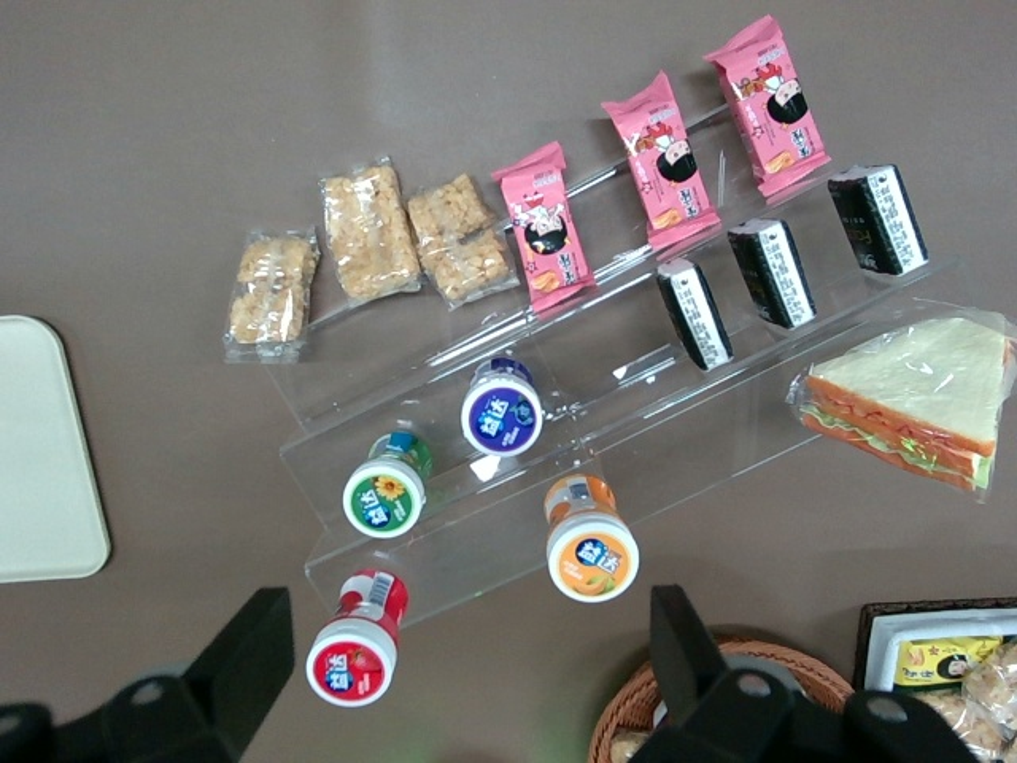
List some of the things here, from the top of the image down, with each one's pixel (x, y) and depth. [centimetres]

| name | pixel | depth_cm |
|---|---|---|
| pink snack package | [758, 75] | 46.5 |
| pink snack package | [650, 126] | 47.1 |
| pink snack package | [534, 193] | 48.0 |
| wrapped sandwich | [925, 398] | 35.6 |
| clear acrylic display stand | [625, 402] | 58.8 |
| white tray | [51, 520] | 60.8 |
| orange labeled bottle | [591, 553] | 36.9 |
| yellow snack package | [927, 663] | 61.2 |
| brown wicker basket | [633, 706] | 62.9 |

